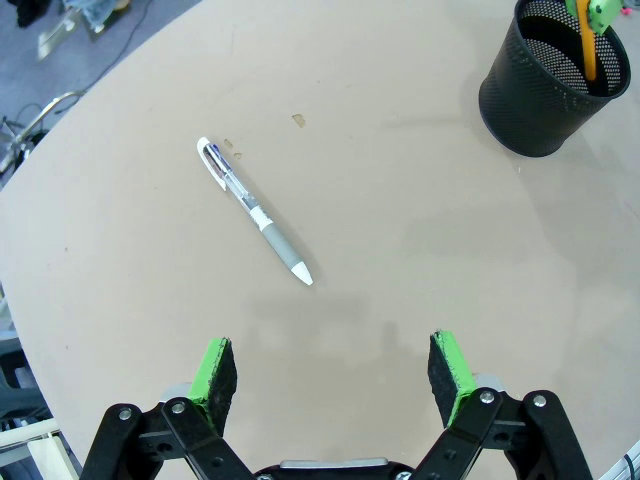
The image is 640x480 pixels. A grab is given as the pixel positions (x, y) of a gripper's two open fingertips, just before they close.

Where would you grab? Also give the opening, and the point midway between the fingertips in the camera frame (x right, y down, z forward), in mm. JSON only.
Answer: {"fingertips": [[235, 220], [269, 192]], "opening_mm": 32, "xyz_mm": [-48, -28, 259]}

